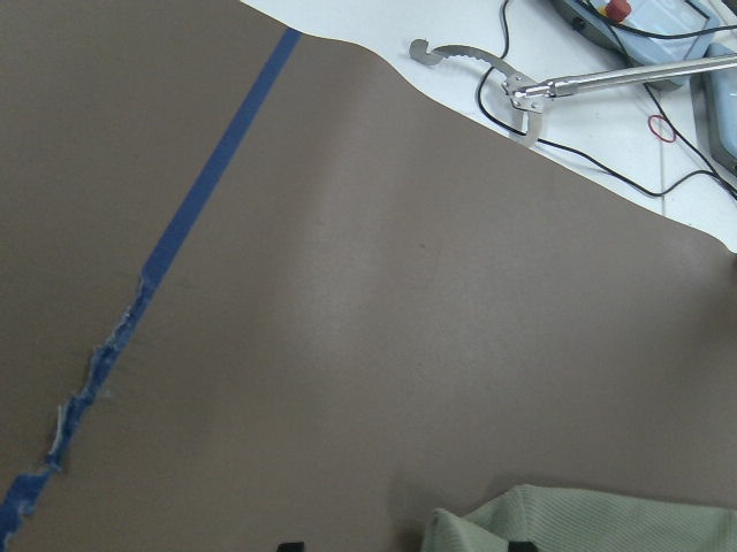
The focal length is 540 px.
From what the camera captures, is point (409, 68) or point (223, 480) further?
point (409, 68)

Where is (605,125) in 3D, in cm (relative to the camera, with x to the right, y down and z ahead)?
(26.7, -17.4, 60.6)

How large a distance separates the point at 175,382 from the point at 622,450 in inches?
9.26

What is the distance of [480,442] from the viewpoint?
0.26 m

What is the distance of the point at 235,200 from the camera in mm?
273

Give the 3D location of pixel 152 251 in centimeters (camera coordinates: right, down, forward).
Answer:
(-10.0, -1.3, 24.6)

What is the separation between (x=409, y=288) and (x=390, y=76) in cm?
15.3

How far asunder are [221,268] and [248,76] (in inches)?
4.96

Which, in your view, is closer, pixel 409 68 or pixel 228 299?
pixel 228 299

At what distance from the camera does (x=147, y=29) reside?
300mm

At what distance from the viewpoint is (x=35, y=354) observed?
211mm

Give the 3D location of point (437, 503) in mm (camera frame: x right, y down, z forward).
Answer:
(31, 102, 243)

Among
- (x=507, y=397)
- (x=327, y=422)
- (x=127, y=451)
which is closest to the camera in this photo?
(x=127, y=451)

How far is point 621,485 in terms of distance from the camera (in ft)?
0.93

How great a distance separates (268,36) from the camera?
0.33m

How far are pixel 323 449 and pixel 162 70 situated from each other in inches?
8.55

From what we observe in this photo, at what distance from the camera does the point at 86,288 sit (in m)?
0.23

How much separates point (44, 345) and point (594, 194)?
34.2 centimetres

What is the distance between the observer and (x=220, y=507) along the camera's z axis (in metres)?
0.21

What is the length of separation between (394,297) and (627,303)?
0.536ft

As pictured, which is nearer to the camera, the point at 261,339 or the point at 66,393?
the point at 66,393

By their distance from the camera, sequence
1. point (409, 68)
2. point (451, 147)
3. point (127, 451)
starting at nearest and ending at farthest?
1. point (127, 451)
2. point (451, 147)
3. point (409, 68)

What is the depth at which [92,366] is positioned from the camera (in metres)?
0.22
